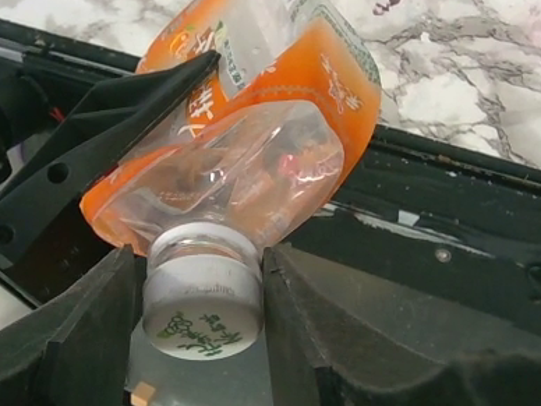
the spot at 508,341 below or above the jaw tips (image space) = Below
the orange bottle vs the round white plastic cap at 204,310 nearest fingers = The round white plastic cap
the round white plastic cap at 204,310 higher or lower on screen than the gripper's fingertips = Lower
